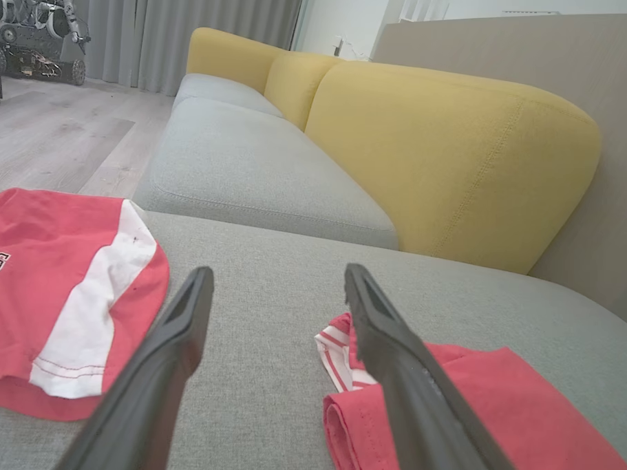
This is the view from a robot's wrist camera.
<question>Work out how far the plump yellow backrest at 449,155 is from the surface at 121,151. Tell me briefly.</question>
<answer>Straight line: 1.51 m.</answer>
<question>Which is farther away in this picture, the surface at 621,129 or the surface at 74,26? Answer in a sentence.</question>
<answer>The more distant is the surface at 74,26.</answer>
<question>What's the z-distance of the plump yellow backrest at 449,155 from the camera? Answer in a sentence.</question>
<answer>It's roughly 0.74 m from the lens.</answer>
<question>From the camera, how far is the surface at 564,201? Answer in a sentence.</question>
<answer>It's roughly 0.75 m from the lens.</answer>
